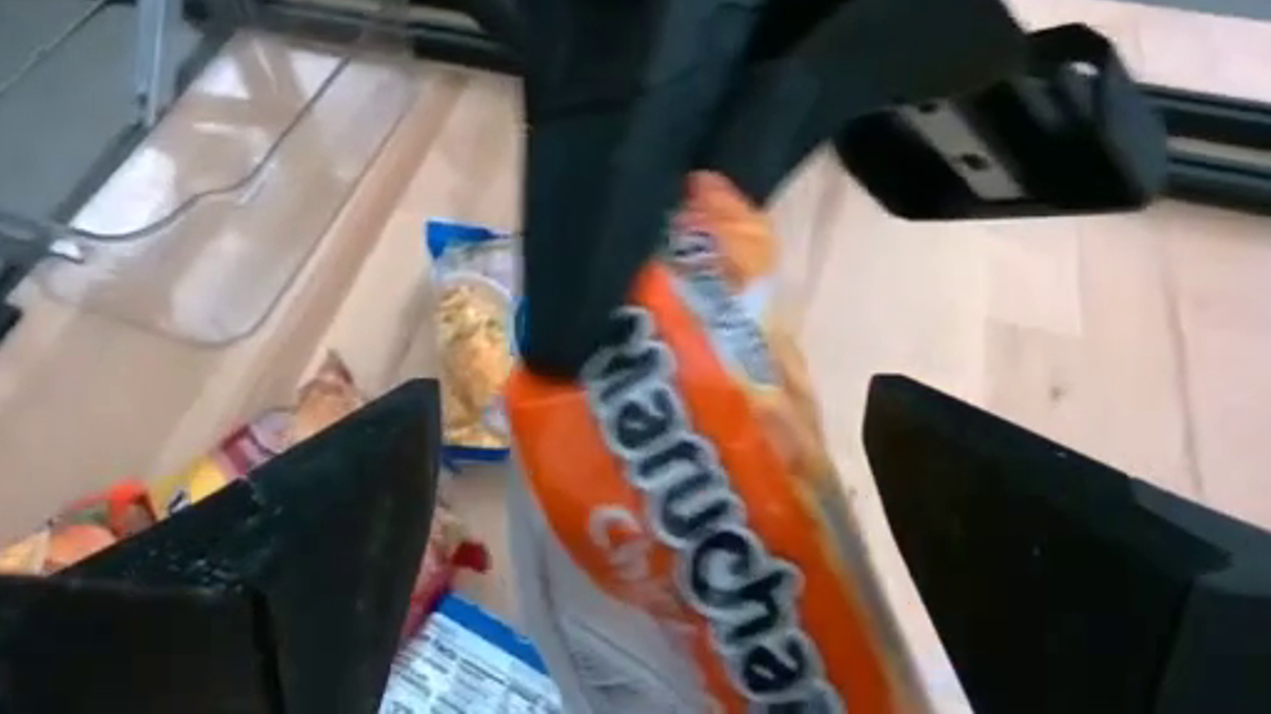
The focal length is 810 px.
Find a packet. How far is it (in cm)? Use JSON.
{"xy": [705, 610], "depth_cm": 9.2}
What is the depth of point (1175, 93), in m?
0.479
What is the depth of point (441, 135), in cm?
50.7
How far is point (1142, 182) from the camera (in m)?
0.143
